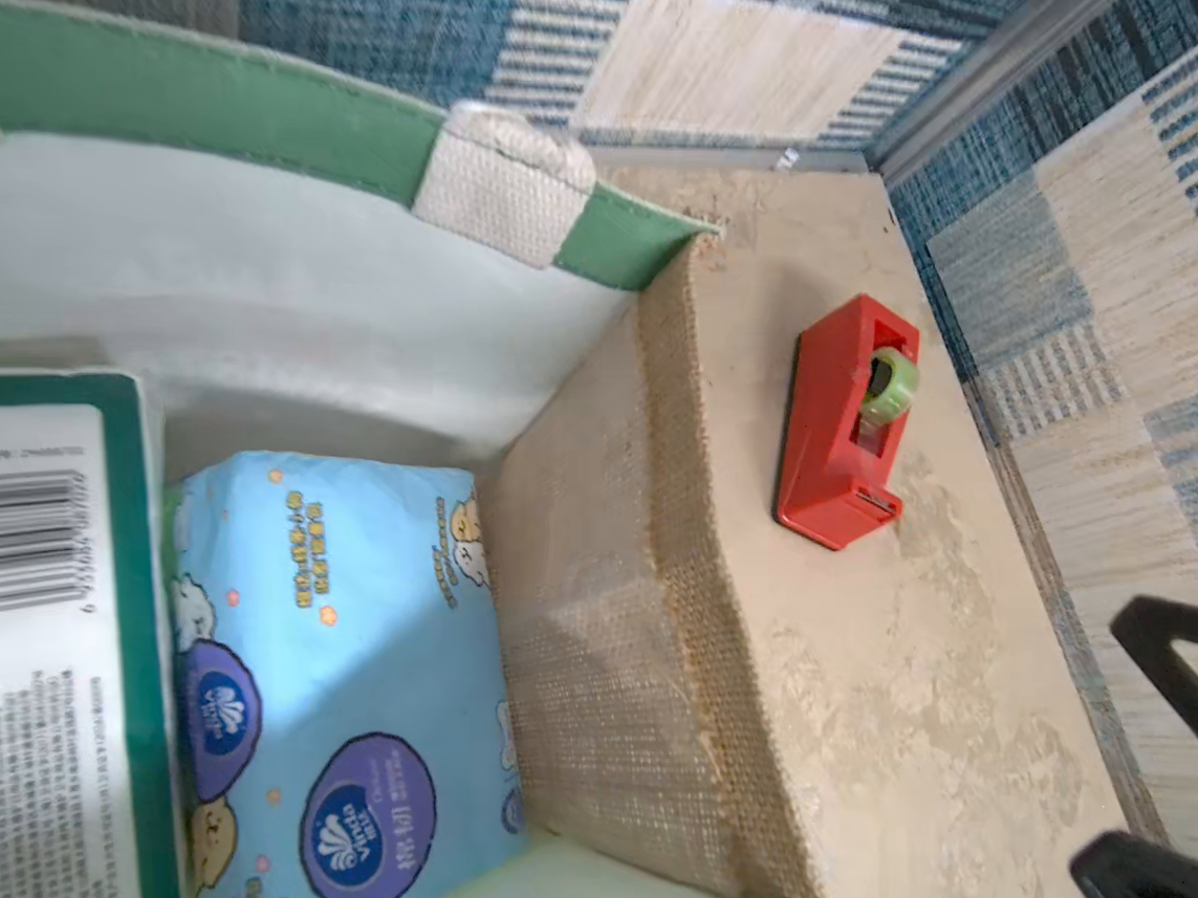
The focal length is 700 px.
> Seen from the camera, in which direction would pushing the red tape dispenser at pixel (843,425) sideways first bring it nearer to the light blue pack at pixel (338,662): left or right?
Left.
> Would a small pan to the right move the red tape dispenser at pixel (843,425) closer to the edge of the picture?
No.
> If objects in the photo were listed from top to bottom, which of the red tape dispenser at pixel (843,425) or the light blue pack at pixel (338,662) would come earlier?
The red tape dispenser.
> With y measured upward from the image's bottom edge, is the y of the red tape dispenser at pixel (843,425) less than the y of the light blue pack at pixel (338,662)?
No.
> A laser rangefinder at the camera fires one pulse that strikes both the light blue pack at pixel (338,662) and the red tape dispenser at pixel (843,425). Does the reflection off the light blue pack at pixel (338,662) come back later?
No.
